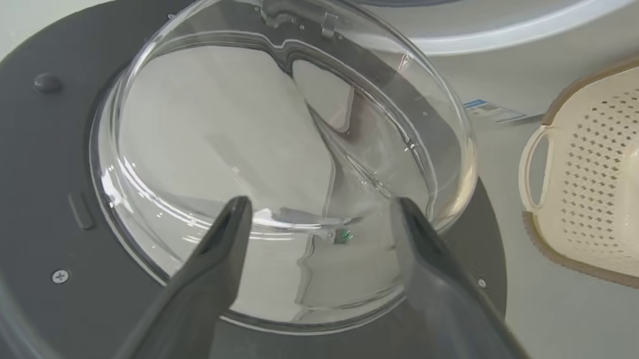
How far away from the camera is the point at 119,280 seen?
0.556 feet

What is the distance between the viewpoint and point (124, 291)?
0.17m

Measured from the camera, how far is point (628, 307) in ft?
1.45

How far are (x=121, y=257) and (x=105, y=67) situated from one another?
116 mm

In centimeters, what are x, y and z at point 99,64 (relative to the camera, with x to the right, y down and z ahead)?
(-13.1, -6.9, 20.7)

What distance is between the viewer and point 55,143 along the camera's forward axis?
0.598 feet

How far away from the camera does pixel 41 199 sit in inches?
6.73

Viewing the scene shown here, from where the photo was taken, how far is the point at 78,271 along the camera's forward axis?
165 mm

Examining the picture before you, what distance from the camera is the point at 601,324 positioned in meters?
0.46

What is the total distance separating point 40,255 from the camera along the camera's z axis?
0.16m

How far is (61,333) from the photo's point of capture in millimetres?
154

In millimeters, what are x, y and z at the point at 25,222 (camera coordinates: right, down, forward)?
(-141, 21, 165)

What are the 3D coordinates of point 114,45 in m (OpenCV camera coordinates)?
(-0.127, -0.083, 0.215)
